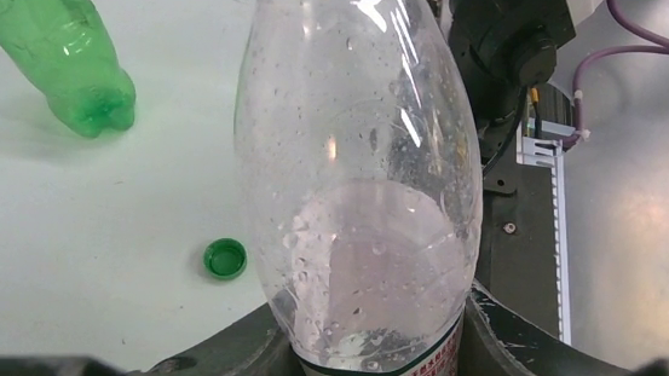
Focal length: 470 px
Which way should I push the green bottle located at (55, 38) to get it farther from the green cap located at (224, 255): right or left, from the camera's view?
Left

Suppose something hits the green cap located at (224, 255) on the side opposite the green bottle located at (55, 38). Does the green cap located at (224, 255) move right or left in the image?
Left

